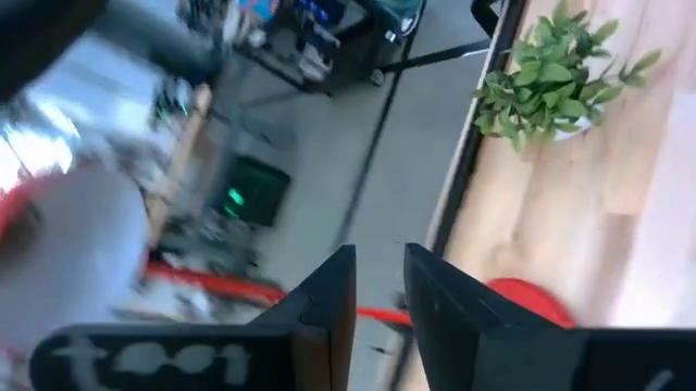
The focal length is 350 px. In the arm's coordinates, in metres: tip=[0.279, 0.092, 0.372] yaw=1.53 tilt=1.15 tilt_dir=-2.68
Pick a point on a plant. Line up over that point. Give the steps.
Plant: pixel (537, 98)
Spot straight below the gripper: (669, 371)
Offset right in the picture ≈ 0.015 m, after correcting for the viewing angle (in raw pixels, the point is left of the landing spot)
Offset up in the picture ≈ 0.251 m
Picture right, in the arm's axes = (cos(yaw), sin(yaw)) = (cos(1.53), sin(1.53)) = (0.041, 0.999)
Picture up, in the arm's axes = (-sin(yaw), cos(yaw)) = (-0.999, 0.041)
Move = offset right · picture right + offset up · picture up = 0.015 · (0.041, 0.999) + 0.251 · (-0.999, 0.041) = (-0.250, 0.025) m
Goal = tip + move = (0.279, 0.092) + (-0.250, 0.025) = (0.029, 0.117) m
Length of the move = √((-0.250)² + 0.025²) = 0.251 m
Lined up before moving (within 0.02 m)? 0.251 ≥ 0.02, so no
